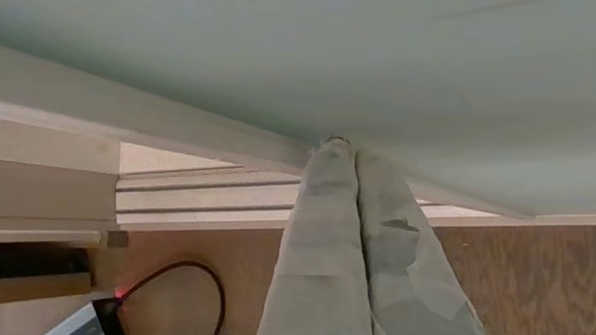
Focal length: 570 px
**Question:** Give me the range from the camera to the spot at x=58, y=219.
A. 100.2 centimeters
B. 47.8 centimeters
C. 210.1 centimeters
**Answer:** A. 100.2 centimeters

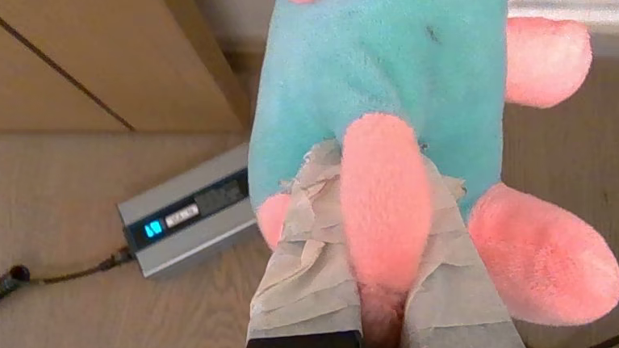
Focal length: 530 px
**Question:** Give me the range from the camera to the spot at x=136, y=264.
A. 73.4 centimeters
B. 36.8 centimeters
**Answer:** A. 73.4 centimeters

